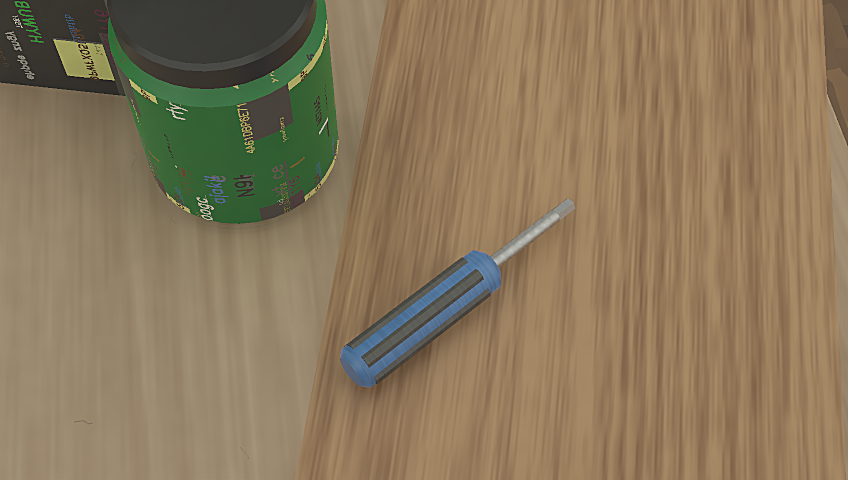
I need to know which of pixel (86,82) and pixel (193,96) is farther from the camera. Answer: pixel (86,82)
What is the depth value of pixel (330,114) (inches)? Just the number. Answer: 21.2
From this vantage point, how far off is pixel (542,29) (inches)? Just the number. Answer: 24.3
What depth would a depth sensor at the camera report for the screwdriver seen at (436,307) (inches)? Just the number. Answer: 20.1
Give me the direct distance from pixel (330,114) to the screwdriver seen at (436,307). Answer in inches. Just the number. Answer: 3.9
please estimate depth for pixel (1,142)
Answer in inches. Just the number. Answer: 22.9
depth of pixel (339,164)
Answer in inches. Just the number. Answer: 22.6
